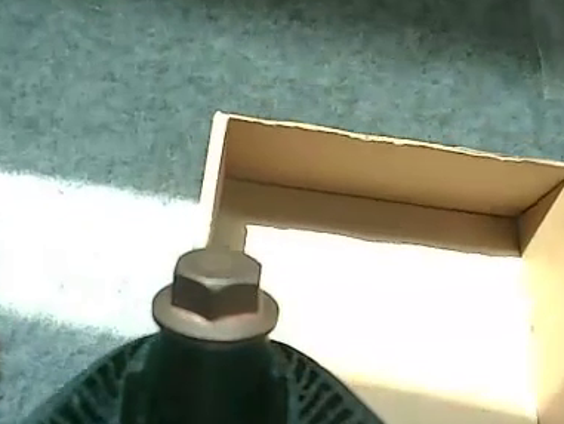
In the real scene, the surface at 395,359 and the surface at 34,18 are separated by 0.228m, point to point.
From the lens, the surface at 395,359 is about 0.271m away.
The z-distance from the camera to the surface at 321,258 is 0.284m.
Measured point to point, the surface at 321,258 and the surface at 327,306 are 0.021m apart.
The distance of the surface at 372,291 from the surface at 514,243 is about 0.071m.
